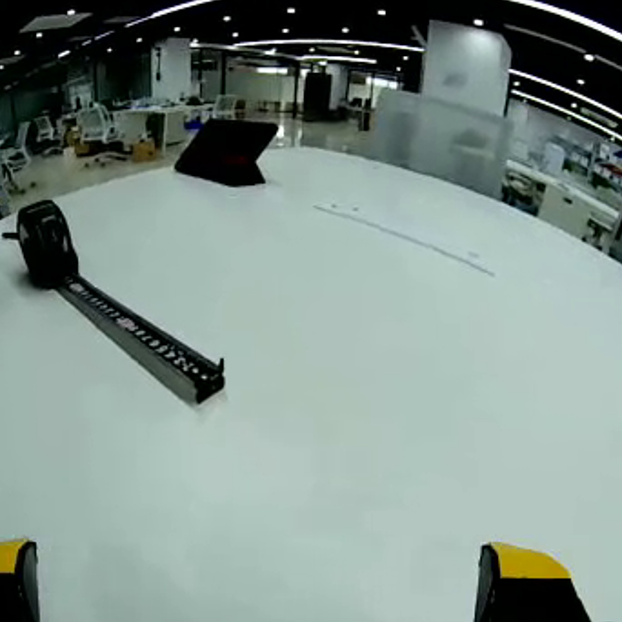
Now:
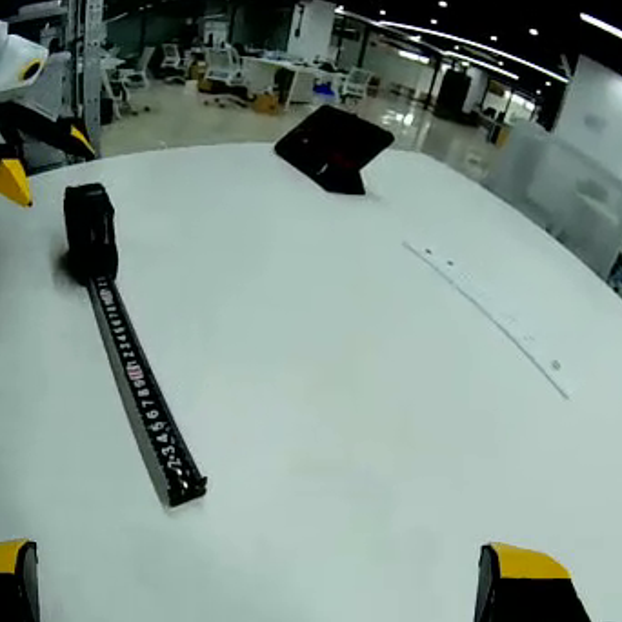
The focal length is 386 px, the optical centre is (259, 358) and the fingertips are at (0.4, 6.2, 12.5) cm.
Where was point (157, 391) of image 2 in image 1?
[153, 328]
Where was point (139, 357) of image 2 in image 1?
[125, 313]
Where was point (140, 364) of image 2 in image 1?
[129, 317]
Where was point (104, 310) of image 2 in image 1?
[78, 296]
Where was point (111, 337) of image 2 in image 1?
[93, 310]
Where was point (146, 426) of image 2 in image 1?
[155, 353]
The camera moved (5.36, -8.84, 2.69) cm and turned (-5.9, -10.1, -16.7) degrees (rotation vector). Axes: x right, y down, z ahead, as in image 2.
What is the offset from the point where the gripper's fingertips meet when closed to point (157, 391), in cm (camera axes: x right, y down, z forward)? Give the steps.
Same point in image 1: (153, 328)
Lens distortion: small
With the camera's turn undone = (153, 328) rotated by (5.9, 10.1, 16.7) degrees = (240, 270)
Disparity in y = 270 − 391 = -121 px
Pixels from centre = 270 − 358 = -88 px
Depth = (focal length × move down − pixels from centre × move ahead) / disparity = (386 × (-8.84) − (-88) × 2.69) / (-121) = (-3412.24 − (-236.72)) / (-121) = -3175.52 / (-121) = 26.2 cm
Right of the camera ≈ -7.1 cm
Down from the camera ≈ 2.4 cm
Offset = (right, down, depth) − fingertips = (-7.1, 2.4, 26.2) − (0.4, 6.2, 12.5) = (-7.5, -3.8, 13.7) cm
Between the fingers? no
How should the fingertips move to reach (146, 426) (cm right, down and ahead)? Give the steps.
Same point in image 1: (155, 353)
Lens distortion: small
With the camera's turn undone = (155, 353) rotated by (5.9, 10.1, 16.7) degrees = (235, 295)
Disparity in y = 295 − 426 = -131 px
Pixels from centre = 295 − 358 = -63 px
Depth = (focal length × move down − pixels from centre × move ahead) / disparity = (386 × (-8.84) − (-63) × 2.69) / (-131) = (-3412.24 − (-169.47)) / (-131) = -3242.77 / (-131) = 24.8 cm
Right of the camera ≈ -7.5 cm
Down from the camera ≈ 4.6 cm
Offset = (right, down, depth) − fingertips = (-7.5, 4.6, 24.8) − (0.4, 6.2, 12.5) = (-7.9, -1.6, 12.3) cm
Between the fingers? no
